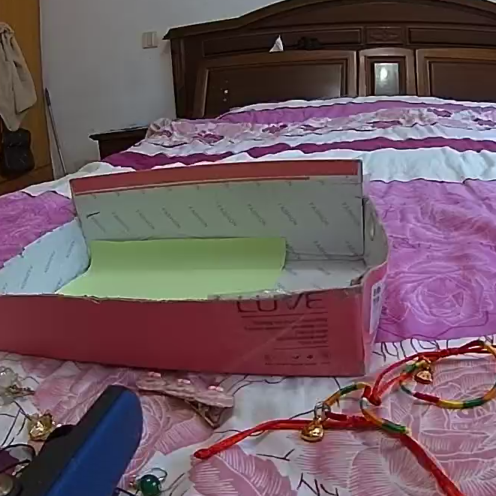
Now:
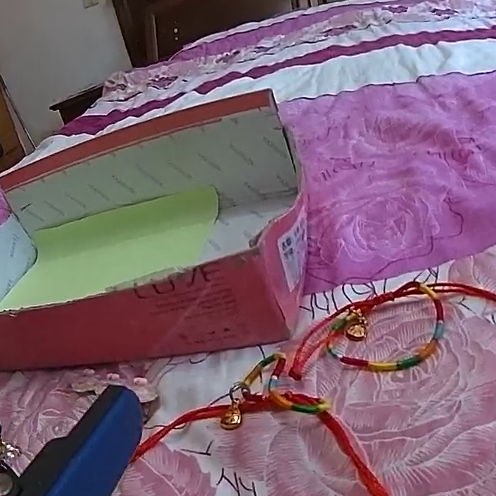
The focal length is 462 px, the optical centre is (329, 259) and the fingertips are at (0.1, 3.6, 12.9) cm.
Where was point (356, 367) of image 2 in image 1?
[427, 402]
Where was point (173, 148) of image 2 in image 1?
[257, 194]
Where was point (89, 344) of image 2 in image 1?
[166, 347]
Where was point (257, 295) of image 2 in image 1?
[346, 330]
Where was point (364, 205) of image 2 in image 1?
[425, 278]
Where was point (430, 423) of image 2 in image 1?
out of view
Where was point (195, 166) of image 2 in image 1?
[272, 215]
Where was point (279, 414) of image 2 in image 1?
[360, 434]
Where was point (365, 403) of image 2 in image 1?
[438, 431]
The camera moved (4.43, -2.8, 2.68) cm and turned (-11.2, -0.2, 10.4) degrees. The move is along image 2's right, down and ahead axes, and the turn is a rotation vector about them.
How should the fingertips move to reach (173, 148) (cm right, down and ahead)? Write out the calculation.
In image 1: (257, 194)
Lens distortion: too large to triangulate
Depth ≈ 32.4 cm
Right of the camera ≈ -11.6 cm
Down from the camera ≈ -8.2 cm
Offset = (right, down, depth) - fingertips = (-11.6, -8.2, 32.4) - (0.1, 3.6, 12.9) = (-11.7, -11.8, 19.5) cm
Would the fingertips close on that exact spot? no
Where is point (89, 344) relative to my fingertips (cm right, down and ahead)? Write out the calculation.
In image 1: (166, 347)
Lens distortion: too large to triangulate
Depth ≈ 21.5 cm
Right of the camera ≈ -12.5 cm
Down from the camera ≈ 4.4 cm
Offset = (right, down, depth) - fingertips = (-12.5, 4.4, 21.5) - (0.1, 3.6, 12.9) = (-12.6, 0.8, 8.6) cm
Would the fingertips close on that exact spot? no
